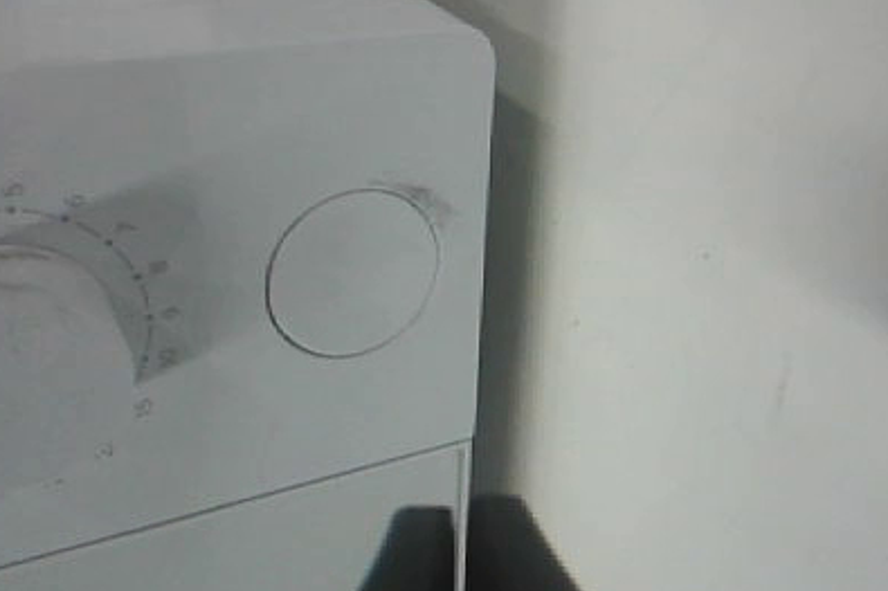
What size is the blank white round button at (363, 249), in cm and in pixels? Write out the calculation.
Physical span ≈ 3.5 cm
Endpoints: (312, 353), (392, 194)
Span in pixels = sqrt((392 - 312)^2 + (353 - 194)^2) = 178 px
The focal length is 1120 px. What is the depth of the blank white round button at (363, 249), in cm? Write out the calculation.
Distance from the camera = focal length * physical span / span in pixels = 1120 * 3.5 / 178 = 22.0 cm
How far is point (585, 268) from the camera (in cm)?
22.2
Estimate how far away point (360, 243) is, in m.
0.212
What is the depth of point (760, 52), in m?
0.170
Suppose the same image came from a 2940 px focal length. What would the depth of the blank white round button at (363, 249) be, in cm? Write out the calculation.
Distance from the camera = focal length * physical span / span in pixels = 2940 * 3.5 / 178 = 57.8 cm
